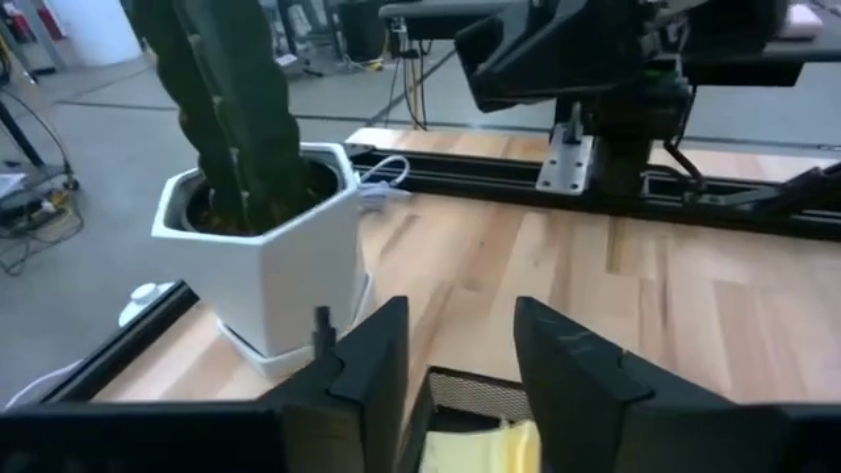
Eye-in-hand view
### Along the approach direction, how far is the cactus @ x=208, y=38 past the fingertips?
141 millimeters

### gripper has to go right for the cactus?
No

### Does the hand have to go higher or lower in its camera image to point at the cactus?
Up

